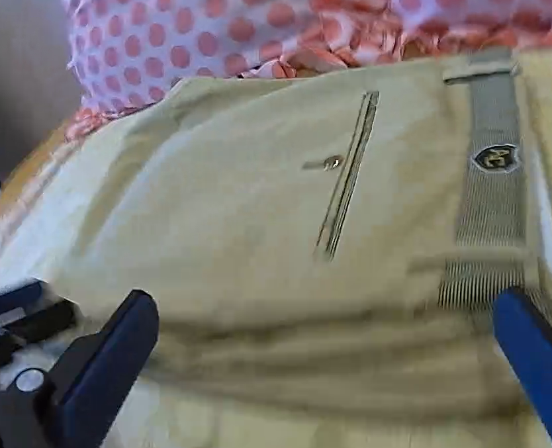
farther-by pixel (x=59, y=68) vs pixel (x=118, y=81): 22.7 centimetres
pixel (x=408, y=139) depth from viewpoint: 21.4 centimetres
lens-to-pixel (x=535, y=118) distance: 21.0 centimetres
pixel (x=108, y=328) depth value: 9.4 centimetres
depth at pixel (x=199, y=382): 18.1 centimetres
